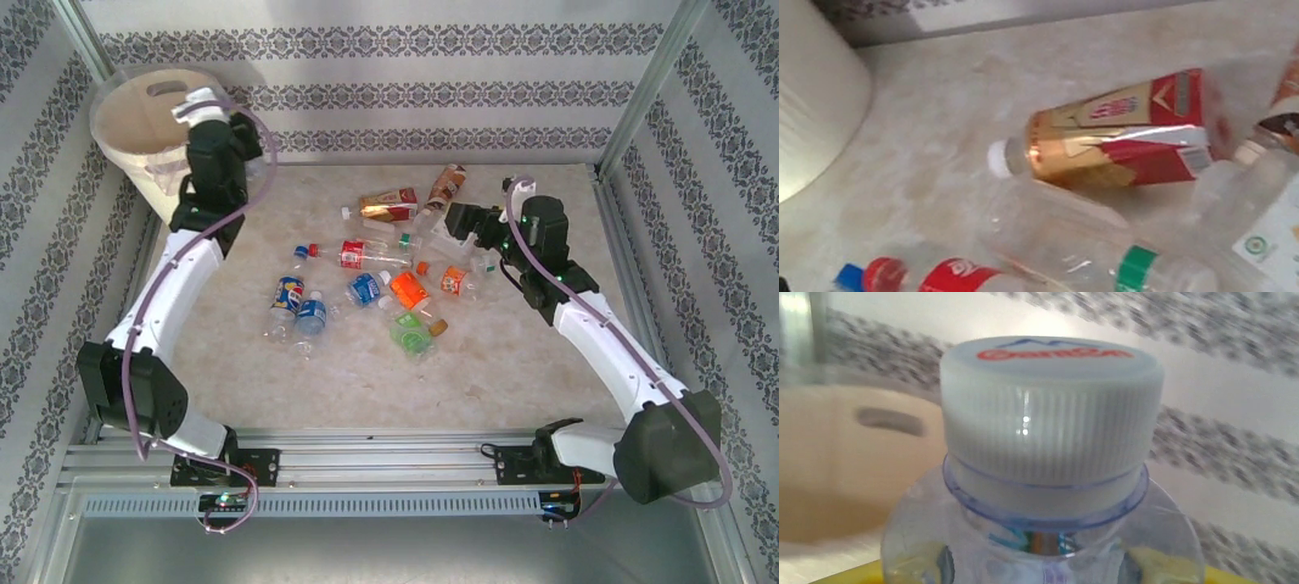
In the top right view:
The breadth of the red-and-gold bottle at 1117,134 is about 67 millimeters.
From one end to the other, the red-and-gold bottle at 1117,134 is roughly 142 millimeters.
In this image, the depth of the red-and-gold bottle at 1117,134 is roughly 405 millimeters.
